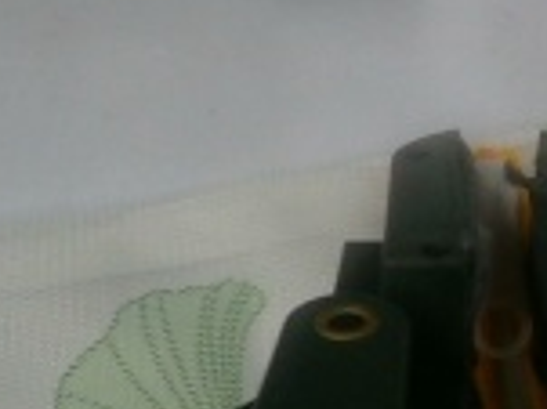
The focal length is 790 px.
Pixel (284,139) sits 13.0 cm from the camera.
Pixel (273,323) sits 11.8 cm from the camera.
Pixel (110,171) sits 13.6 cm from the camera.
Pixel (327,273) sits 11.6 cm from the camera.
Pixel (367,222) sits 10.6 cm from the camera.
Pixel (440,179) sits 8.5 cm from the camera.
